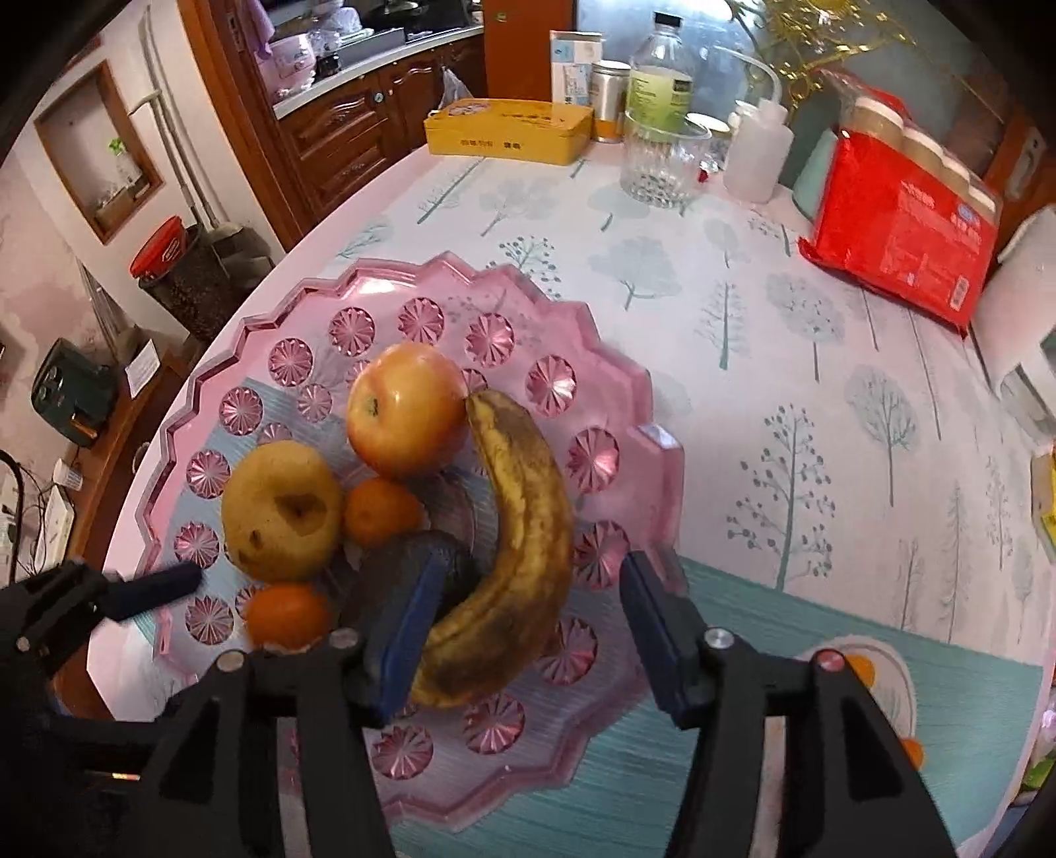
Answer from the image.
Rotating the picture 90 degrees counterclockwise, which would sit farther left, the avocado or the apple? The apple.
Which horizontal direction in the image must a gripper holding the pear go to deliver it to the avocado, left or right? Right.
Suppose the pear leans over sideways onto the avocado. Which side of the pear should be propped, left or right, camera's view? Right.
